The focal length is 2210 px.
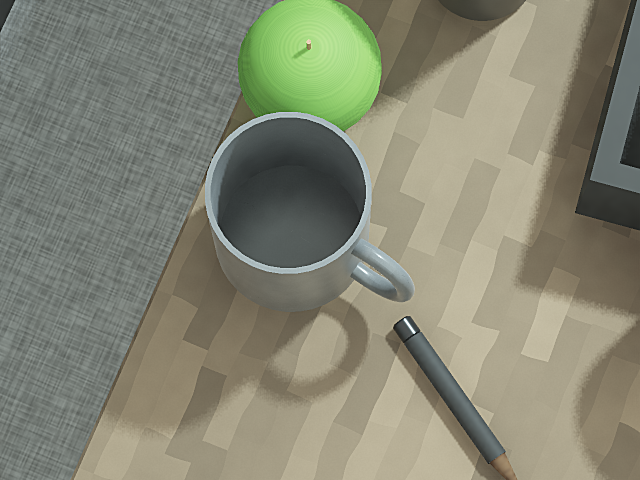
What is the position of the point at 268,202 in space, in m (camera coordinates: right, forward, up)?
(-0.029, 1.244, 0.021)

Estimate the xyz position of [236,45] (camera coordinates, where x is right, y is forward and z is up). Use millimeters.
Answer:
(-78, 2062, 182)

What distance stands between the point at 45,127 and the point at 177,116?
0.123 metres

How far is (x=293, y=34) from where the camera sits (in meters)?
1.194

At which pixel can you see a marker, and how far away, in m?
(454, 396), 1.211 m

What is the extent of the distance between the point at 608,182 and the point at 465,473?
7.07 inches

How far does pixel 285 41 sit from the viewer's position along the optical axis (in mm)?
1194

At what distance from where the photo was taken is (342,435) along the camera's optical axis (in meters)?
1.219

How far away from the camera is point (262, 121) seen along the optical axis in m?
1.153

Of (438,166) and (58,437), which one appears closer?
(438,166)

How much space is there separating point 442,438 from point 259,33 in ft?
0.801

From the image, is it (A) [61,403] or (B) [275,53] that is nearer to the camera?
(B) [275,53]

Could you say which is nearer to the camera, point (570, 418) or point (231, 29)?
point (570, 418)

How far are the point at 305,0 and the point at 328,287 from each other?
0.158 meters

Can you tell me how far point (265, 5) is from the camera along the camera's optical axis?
207.1 centimetres

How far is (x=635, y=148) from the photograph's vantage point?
1.251m

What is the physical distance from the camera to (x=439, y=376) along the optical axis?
121.4cm

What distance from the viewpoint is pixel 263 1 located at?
2072 mm
